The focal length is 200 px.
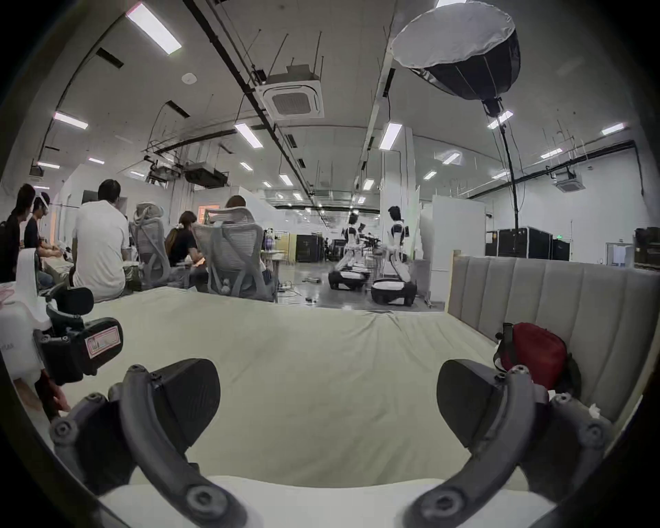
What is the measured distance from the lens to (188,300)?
91.2cm

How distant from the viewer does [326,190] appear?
7817mm

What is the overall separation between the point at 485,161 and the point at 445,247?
6.097 meters

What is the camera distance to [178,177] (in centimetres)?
538.9

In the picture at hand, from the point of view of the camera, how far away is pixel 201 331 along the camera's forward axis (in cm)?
60.9

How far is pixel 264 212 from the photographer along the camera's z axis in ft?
23.258

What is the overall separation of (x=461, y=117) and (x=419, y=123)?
133.3cm

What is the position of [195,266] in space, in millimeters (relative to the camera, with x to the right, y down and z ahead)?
(-1298, 18, 1598)

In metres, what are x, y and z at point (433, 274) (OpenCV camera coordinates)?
(1.605, 0.152, 2.779)

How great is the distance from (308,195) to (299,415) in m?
7.906

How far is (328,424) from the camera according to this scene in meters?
0.295

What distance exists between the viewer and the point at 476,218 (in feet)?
8.304

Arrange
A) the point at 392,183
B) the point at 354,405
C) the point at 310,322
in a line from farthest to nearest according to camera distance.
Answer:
the point at 392,183 → the point at 310,322 → the point at 354,405

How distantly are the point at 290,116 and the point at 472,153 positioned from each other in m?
6.665

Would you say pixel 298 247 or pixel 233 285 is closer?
pixel 233 285

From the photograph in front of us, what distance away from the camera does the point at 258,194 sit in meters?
7.340

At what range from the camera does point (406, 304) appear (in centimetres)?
274.4

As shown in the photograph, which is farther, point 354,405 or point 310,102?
point 310,102

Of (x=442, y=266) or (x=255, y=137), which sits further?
(x=255, y=137)

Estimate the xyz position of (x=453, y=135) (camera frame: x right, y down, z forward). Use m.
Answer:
(4.012, -4.196, 4.625)

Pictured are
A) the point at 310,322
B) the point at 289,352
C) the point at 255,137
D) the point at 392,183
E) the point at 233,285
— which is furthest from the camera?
the point at 392,183

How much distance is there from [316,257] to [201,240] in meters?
6.076

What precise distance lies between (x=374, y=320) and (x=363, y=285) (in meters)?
3.192
